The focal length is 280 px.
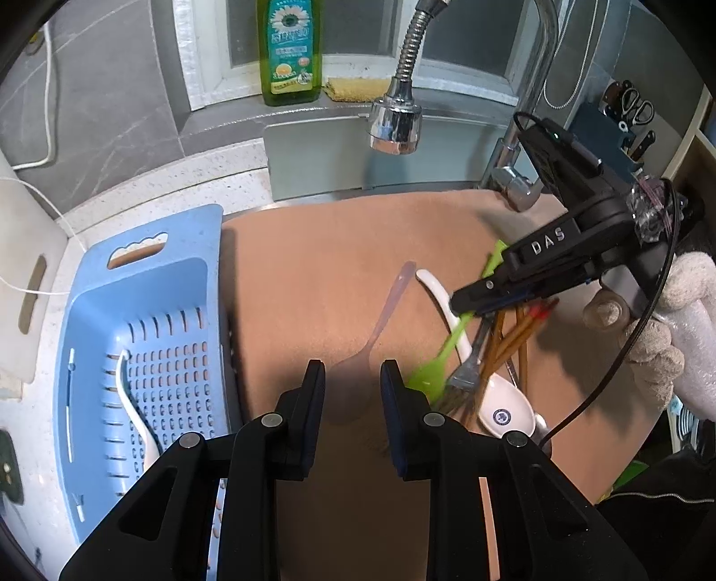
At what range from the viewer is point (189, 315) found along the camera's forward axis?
229 millimetres

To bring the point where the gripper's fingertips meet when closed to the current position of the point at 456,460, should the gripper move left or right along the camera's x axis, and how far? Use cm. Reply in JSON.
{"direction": "right", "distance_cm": 2.6}

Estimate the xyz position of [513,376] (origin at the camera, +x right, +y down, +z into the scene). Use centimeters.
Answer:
(13.8, 6.7, 20.1)

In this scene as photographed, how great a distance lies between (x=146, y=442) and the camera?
0.156m

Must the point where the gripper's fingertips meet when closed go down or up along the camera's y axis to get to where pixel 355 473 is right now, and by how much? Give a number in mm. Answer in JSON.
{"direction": "down", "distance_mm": 87}

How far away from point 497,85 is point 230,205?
665 millimetres

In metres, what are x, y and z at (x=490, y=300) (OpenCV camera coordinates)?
(0.097, 0.002, 0.179)

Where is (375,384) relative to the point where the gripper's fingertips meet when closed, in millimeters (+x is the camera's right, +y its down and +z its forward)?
(16, 29, 66)

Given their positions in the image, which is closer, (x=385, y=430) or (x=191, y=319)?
(x=385, y=430)

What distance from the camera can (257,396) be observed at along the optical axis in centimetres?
18.8

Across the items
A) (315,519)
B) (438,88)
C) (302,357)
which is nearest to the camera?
(315,519)

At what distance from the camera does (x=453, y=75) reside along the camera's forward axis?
1.380ft

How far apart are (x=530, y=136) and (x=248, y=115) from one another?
0.358 m

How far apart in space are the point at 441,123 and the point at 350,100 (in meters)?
0.143

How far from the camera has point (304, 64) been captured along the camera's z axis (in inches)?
10.68

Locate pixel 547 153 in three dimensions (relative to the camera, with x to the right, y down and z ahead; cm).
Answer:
(12.4, -9.2, 12.5)

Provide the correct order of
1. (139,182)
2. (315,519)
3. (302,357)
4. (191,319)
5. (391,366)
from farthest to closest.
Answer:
(139,182), (191,319), (302,357), (315,519), (391,366)

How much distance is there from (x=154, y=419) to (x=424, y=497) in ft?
0.762

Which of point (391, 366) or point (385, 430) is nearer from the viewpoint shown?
point (391, 366)

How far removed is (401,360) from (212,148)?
0.377 m

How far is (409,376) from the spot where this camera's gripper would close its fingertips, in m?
0.085

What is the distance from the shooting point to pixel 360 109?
33.9 cm

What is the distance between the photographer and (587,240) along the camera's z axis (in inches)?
3.83

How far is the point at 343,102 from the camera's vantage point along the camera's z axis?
34.0 cm

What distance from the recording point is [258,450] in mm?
62

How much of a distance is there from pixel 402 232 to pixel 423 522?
0.263 m
